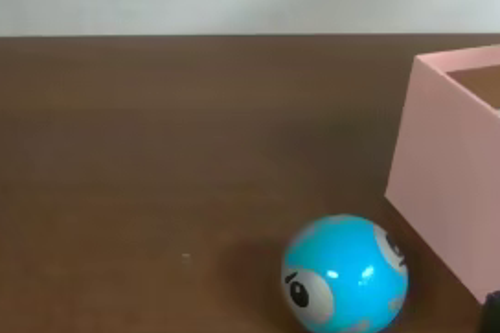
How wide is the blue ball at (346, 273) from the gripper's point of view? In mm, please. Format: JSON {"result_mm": 54}
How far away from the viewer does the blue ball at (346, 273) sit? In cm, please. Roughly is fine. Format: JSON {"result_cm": 26}
